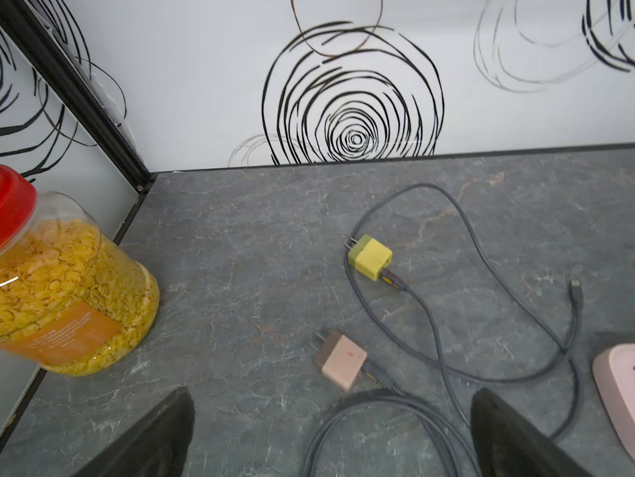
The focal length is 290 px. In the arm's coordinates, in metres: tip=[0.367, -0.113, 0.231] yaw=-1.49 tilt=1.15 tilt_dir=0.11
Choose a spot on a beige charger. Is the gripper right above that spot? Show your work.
Beige charger: at (341, 365)
Where the gripper would land: (347, 451)
Gap right in the image ≈ -0.005 m
Gap up in the image ≈ 0.066 m
Image right, in the arm's axes = (cos(yaw), sin(yaw)) = (cos(-1.49), sin(-1.49)) = (0.081, -0.997)
Image up, in the arm's axes = (-sin(yaw), cos(yaw)) = (0.997, 0.081)
Move = gap right · image right + gap up · image up = -0.005 · (0.081, -0.997) + 0.066 · (0.997, 0.081) = (0.065, 0.010) m
New position = tip + move = (0.367, -0.113) + (0.065, 0.010) = (0.432, -0.103) m
Distance to move = √(0.065² + 0.010²) = 0.066 m
Lined up (within 0.02 m)? 0.066 ≥ 0.02, so no
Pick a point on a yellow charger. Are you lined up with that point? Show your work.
Yellow charger: at (368, 258)
Where the gripper would land: (347, 451)
Gap right in the image ≈ 0.033 m
Gap up in the image ≈ 0.186 m
Image right, in the arm's axes = (cos(yaw), sin(yaw)) = (cos(-1.49), sin(-1.49)) = (0.081, -0.997)
Image up, in the arm's axes = (-sin(yaw), cos(yaw)) = (0.997, 0.081)
Move = gap right · image right + gap up · image up = 0.033 · (0.081, -0.997) + 0.186 · (0.997, 0.081) = (0.188, -0.018) m
New position = tip + move = (0.367, -0.113) + (0.188, -0.018) = (0.555, -0.131) m
Distance to move = √(0.188² + (-0.018)²) = 0.189 m
Lined up (within 0.02 m)? 0.189 ≥ 0.02, so no
